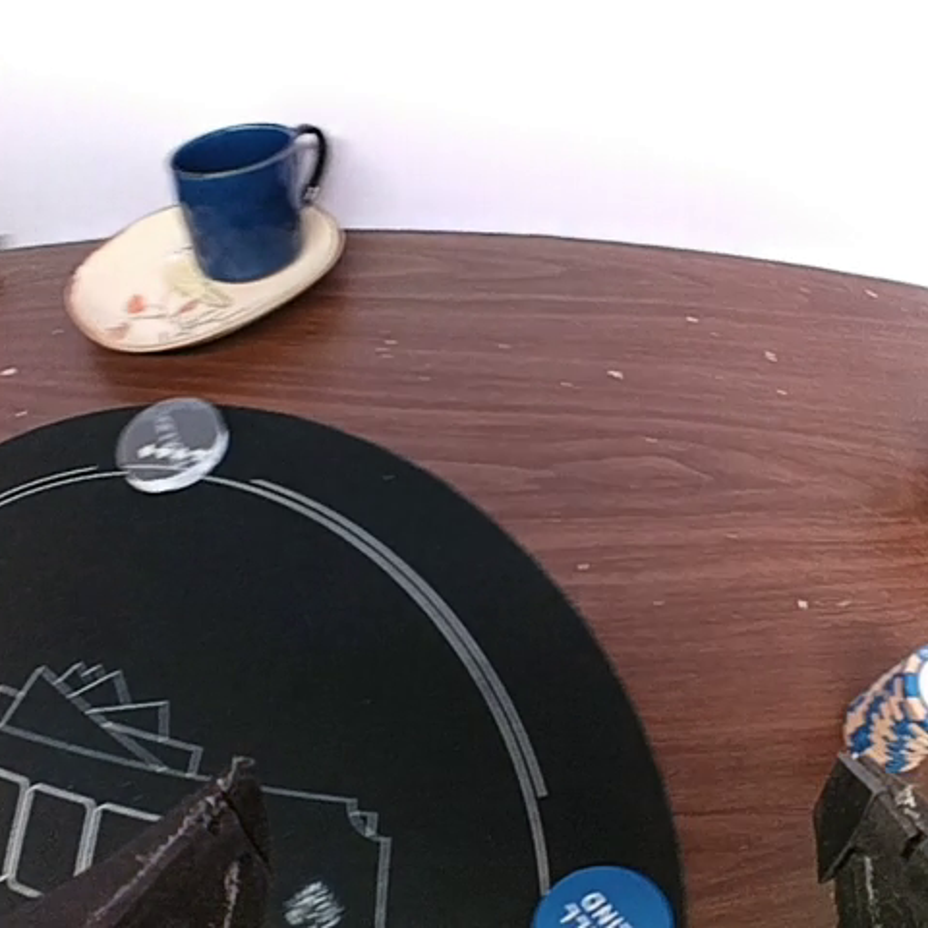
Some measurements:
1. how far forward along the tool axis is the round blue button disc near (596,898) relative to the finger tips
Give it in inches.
Approx. 2.1 in.
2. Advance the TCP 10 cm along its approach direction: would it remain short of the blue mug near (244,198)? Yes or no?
Yes.
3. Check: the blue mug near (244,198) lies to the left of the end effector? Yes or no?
Yes.
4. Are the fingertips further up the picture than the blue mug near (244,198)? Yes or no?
No.
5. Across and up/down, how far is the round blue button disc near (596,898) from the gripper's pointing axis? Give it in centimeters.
Right by 1.8 cm, then down by 13.2 cm.
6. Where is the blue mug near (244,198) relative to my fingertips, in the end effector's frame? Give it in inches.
Left by 7.2 in, then up by 3.6 in, then forward by 12.7 in.
